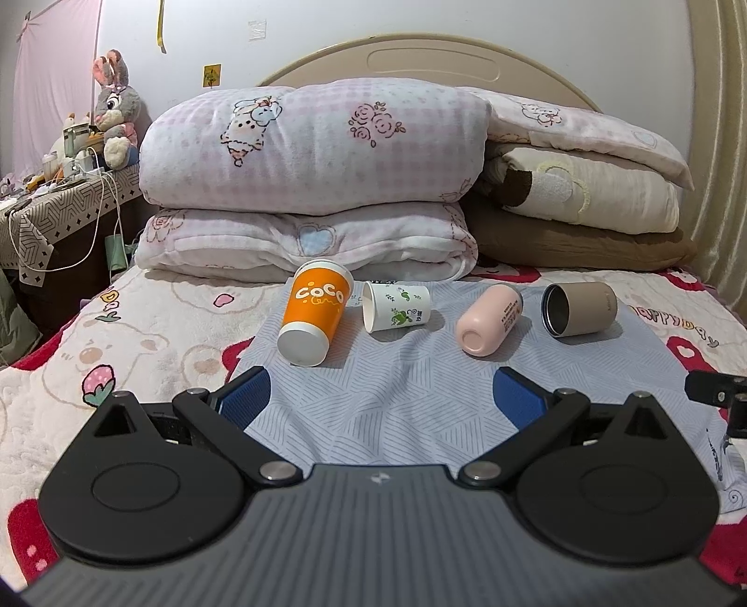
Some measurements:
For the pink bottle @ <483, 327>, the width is 2.2 in.
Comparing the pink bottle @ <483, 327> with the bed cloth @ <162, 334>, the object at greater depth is the bed cloth.
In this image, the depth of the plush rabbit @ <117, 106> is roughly 34.8 in.
